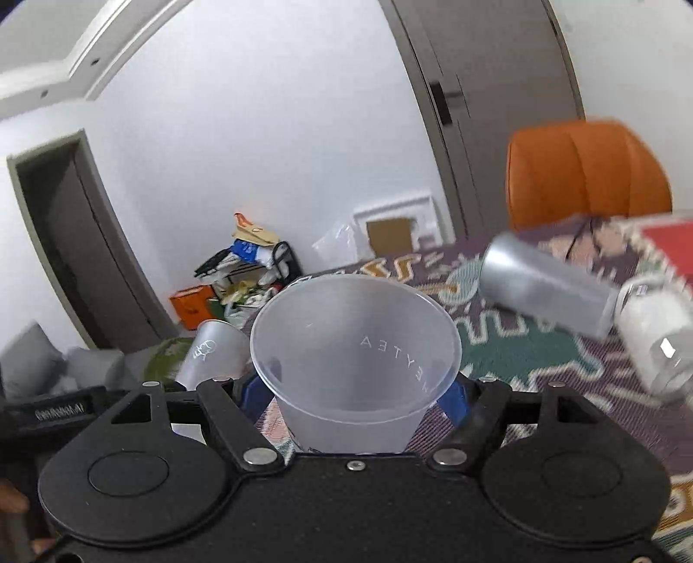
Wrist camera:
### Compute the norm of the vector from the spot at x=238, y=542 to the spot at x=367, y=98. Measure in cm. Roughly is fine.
181 cm

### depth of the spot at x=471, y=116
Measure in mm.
1419 mm

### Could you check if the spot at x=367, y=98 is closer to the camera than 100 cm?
no

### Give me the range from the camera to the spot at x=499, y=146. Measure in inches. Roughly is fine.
57 in

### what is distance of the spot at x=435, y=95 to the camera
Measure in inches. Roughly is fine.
55 in

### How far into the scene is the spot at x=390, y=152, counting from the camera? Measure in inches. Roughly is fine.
64 in

